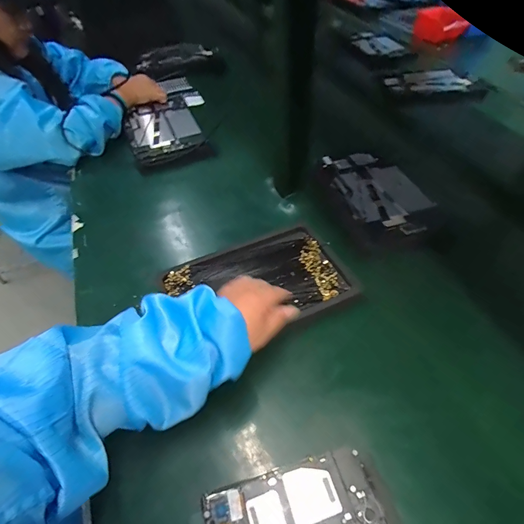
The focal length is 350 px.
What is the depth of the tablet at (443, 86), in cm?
91.8
